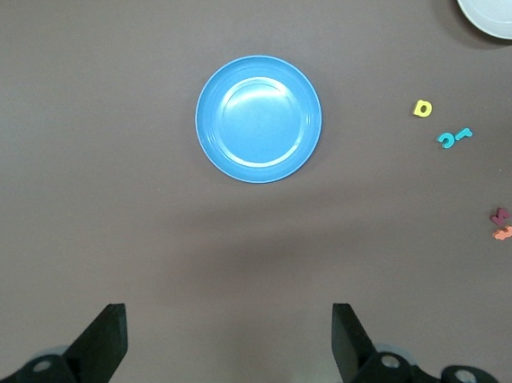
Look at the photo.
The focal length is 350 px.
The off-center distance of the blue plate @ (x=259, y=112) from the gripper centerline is 2.0 centimeters right.
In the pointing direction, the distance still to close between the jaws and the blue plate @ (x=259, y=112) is 41.1 centimeters.
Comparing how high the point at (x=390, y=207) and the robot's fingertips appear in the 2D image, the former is higher.
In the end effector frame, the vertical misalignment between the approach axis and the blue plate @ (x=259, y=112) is 13.5 centimeters up.
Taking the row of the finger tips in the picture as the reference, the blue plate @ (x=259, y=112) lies above it.
